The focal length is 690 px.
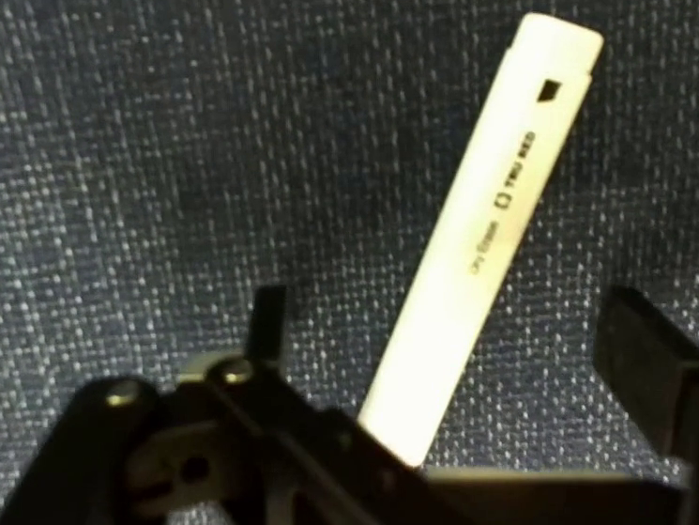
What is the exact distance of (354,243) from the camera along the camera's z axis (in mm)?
160

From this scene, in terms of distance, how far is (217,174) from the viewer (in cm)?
15.3

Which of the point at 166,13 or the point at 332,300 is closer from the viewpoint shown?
the point at 166,13

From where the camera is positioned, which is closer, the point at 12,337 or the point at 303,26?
the point at 303,26

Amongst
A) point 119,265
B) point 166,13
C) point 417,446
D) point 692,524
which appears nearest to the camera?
point 692,524

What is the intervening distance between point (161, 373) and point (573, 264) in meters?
0.103

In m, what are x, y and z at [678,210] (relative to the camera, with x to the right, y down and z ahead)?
(0.075, -0.012, 0.161)

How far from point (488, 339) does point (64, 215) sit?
0.105 meters

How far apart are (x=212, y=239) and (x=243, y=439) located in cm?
5.7

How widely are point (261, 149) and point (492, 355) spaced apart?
0.249ft

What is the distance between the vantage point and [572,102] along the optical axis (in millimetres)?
150

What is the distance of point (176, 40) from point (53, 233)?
0.053m

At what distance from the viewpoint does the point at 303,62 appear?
0.144 meters

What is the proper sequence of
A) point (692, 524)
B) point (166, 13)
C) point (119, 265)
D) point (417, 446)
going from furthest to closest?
point (417, 446)
point (119, 265)
point (166, 13)
point (692, 524)

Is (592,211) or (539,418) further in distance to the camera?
(539,418)

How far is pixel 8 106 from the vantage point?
145mm

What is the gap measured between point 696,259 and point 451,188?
0.200 ft

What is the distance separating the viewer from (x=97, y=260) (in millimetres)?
159

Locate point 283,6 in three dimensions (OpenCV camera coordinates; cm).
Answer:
(-1.4, -5.3, 14.0)

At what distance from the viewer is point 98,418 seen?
0.341ft

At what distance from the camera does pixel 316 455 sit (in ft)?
0.301

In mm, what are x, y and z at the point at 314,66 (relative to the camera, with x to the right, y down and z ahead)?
(-7, -42, 145)

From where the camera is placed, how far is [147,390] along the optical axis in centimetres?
11.1
